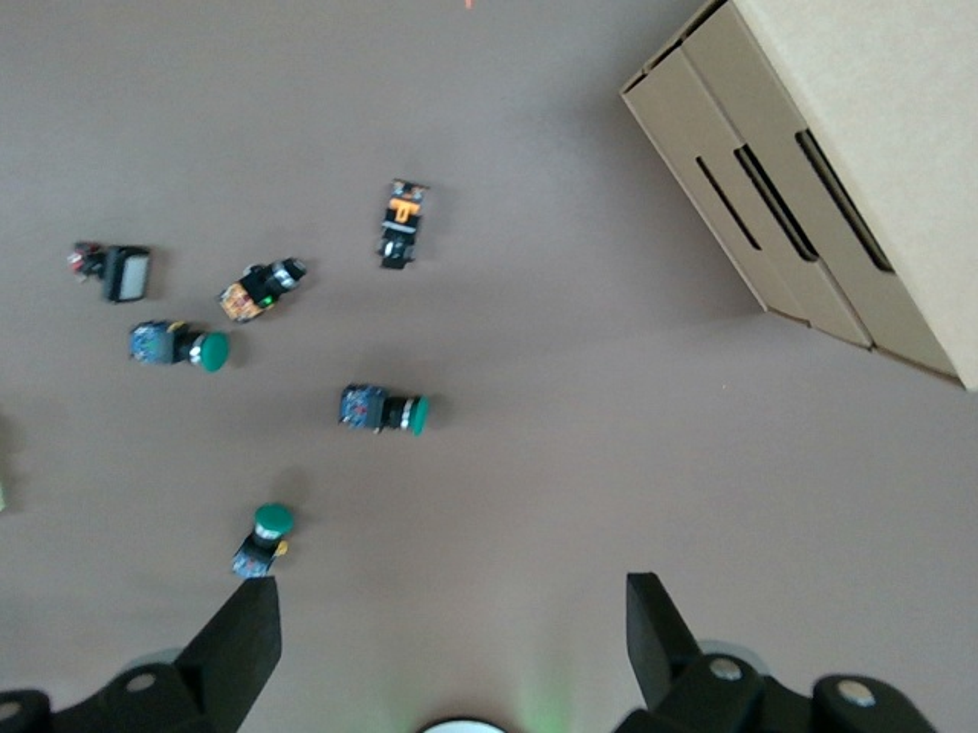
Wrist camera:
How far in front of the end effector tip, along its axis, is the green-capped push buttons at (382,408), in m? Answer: 0.391 metres
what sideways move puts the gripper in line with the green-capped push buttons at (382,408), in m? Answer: left 0.088 metres
